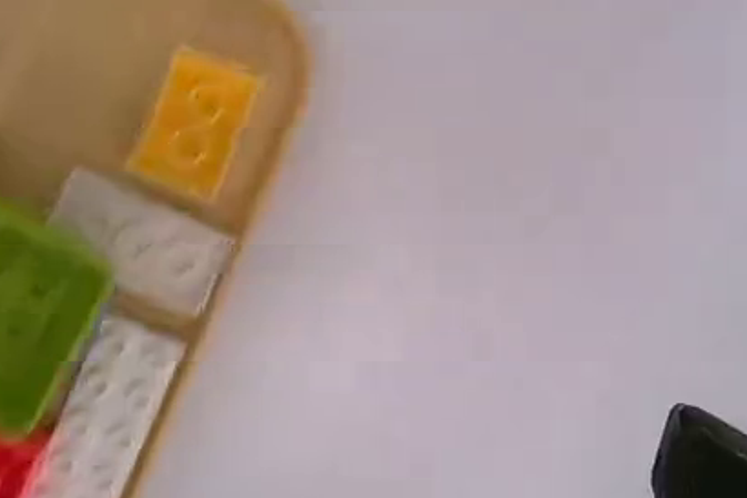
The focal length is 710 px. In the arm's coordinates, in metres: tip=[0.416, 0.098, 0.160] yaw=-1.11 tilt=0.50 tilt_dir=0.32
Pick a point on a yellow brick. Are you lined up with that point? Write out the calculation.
Yellow brick: pixel (194, 123)
Where the gripper would land: (270, 298)
Offset right in the picture ~ -0.027 m
Offset up in the picture ~ 0.066 m
Picture right, in the arm's axes = (cos(yaw), sin(yaw)) = (cos(-1.11), sin(-1.11)) = (0.445, -0.896)
Picture up, in the arm's axes = (-sin(yaw), cos(yaw)) = (0.896, 0.445)
Move = offset right * picture right + offset up * picture up = -0.027 * (0.445, -0.896) + 0.066 * (0.896, 0.445) = (0.047, 0.054) m
Target = tip + move = (0.416, 0.098) + (0.047, 0.054) = (0.463, 0.152) m
Distance to move = sqrt(0.047**2 + 0.054**2) = 0.072 m
Lined up (within 0.02 m)? 0.072 >= 0.02, so no
